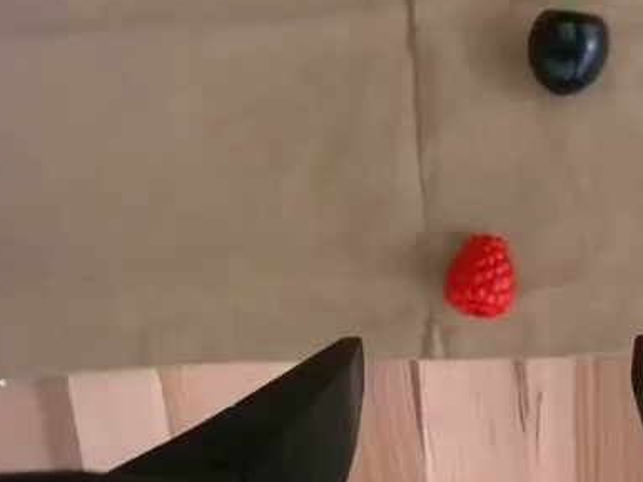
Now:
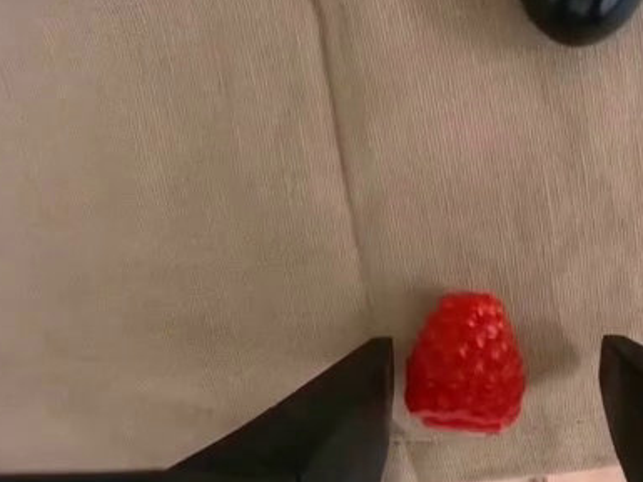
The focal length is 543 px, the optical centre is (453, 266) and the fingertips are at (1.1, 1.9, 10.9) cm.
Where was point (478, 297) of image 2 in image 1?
[493, 238]
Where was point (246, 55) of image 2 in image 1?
[369, 83]
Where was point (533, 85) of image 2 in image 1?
[535, 118]
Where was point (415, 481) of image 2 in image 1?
[442, 353]
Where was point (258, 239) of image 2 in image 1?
[363, 193]
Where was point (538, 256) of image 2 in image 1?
[532, 217]
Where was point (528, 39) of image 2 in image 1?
[535, 90]
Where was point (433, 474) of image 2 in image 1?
[454, 350]
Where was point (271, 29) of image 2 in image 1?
[385, 68]
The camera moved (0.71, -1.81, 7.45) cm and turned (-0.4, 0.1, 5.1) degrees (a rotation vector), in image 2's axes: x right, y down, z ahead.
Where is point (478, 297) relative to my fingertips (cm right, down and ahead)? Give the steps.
Same point in image 1: (493, 238)
Lens distortion: small
With the camera's turn undone = (493, 238) rotated by (0.4, -0.1, -5.1) degrees = (489, 231)
Parallax in y = 231 − 297 = -66 px
Pixels from centre = 231 − 266 = -35 px
Depth = (focal length × move down − pixels from centre × move ahead) / parallax = (543 × (-1.81) − (-35) × 7.45) / (-66) = (-982.83 − (-260.75)) / (-66) = -722.08 / (-66) = 10.9 cm
Right of the camera = (x − centre x) × depth / focal length = (478 − 453) × 10.9 / 543 = 0.5 cm
Down from the camera = (y − centre y) × depth / focal length = (297 − 266) × 10.9 / 543 = 0.6 cm
From the fingertips = (right, down, depth) − fingertips = (0.5, 0.6, 10.9) − (1.1, 1.9, 10.9) = (-0.6, -1.3, 0.0) cm
Between the fingers? maybe
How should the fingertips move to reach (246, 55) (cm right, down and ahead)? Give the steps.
Same point in image 1: (369, 83)
Lens distortion: small
With the camera's turn undone = (369, 83) rotated by (0.4, -0.1, -5.1) degrees = (352, 87)
Parallax in x = 352 − 246 = 106 px
Pixels from centre = 352 − 453 = -101 px
Depth = (focal length × move right − pixels from centre × move ahead) / parallax = (543 × 0.71 − (-101) × 7.45) / 106 = (385.53 − (-752.45)) / 106 = 1137.98 / 106 = 10.7 cm
Right of the camera = (x − centre x) × depth / focal length = (246 − 453) × 10.7 / 543 = -4.1 cm
Down from the camera = (y − centre y) × depth / focal length = (55 − 266) × 10.7 / 543 = -4.2 cm
From the fingertips = (right, down, depth) − fingertips = (-4.1, -4.2, 10.7) − (1.1, 1.9, 10.9) = (-5.2, -6.1, -0.2) cm
Between the fingers? no
